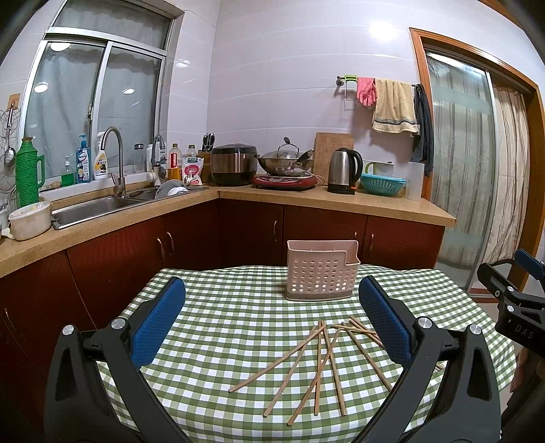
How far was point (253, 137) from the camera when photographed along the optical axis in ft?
4.929

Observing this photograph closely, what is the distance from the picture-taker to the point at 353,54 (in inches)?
40.97

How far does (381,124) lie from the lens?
1.076 meters

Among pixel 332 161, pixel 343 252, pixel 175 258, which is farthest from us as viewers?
pixel 332 161

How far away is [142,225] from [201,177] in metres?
0.734

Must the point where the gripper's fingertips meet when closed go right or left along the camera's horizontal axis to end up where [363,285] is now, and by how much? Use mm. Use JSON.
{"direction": "right", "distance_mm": 53}

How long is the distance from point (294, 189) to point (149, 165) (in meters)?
0.958

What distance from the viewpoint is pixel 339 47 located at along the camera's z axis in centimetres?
106.3

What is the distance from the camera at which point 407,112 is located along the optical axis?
954 millimetres

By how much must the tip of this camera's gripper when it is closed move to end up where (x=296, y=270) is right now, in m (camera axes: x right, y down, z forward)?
(0.056, 0.084, 0.357)

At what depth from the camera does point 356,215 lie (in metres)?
0.813

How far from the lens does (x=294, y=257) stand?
475mm

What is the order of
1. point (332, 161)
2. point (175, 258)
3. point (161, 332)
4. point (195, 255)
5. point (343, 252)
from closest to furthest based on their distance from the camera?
point (161, 332), point (343, 252), point (175, 258), point (195, 255), point (332, 161)

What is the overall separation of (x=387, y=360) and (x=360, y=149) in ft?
4.060

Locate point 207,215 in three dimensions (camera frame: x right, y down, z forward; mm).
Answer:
(-319, -21, 997)

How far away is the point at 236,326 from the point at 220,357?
0.312 feet

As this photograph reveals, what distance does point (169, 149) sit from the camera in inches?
52.37

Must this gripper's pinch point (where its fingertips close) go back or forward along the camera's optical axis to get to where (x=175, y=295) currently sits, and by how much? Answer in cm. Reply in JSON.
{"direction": "back", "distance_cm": 3.0}

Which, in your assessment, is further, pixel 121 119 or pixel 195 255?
pixel 121 119

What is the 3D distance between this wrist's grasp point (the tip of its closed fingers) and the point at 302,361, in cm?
30.2

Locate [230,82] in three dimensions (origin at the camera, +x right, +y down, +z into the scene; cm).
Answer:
(-35.0, -114.6, 145.8)

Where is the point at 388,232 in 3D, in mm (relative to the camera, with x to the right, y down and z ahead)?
(478, 50, 775)

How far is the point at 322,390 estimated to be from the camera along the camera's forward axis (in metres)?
0.255

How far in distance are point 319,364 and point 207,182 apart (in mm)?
1233

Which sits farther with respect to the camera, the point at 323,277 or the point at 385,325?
the point at 323,277

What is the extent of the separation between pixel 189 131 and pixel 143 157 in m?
0.453
